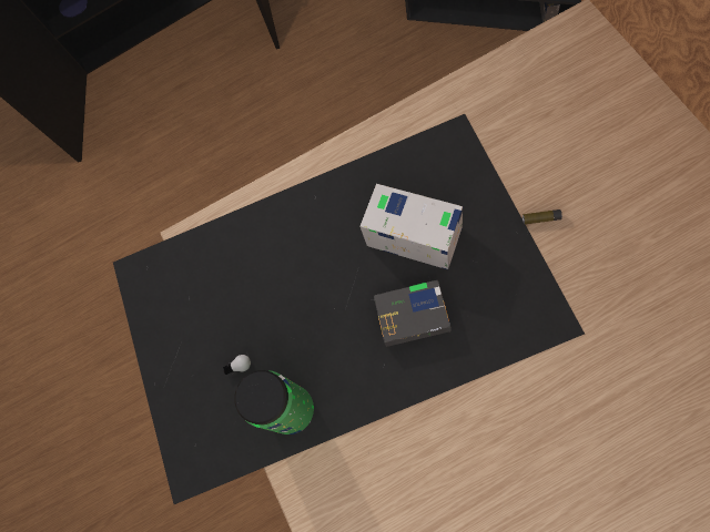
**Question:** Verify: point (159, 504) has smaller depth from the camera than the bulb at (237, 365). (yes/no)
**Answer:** No

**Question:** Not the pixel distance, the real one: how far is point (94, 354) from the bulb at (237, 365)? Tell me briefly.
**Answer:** Best guess: 1.234m.

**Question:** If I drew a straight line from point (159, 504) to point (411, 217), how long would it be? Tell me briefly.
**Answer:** Looks like 1.304m.

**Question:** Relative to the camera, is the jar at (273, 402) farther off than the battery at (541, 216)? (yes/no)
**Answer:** No

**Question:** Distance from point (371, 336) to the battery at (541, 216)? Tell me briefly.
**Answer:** About 0.281m.

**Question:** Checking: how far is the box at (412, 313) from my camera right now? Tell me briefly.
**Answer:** 0.795m.

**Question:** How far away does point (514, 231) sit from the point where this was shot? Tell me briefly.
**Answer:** About 0.840m.

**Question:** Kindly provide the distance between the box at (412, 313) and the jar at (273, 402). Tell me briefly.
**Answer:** I get 0.224m.

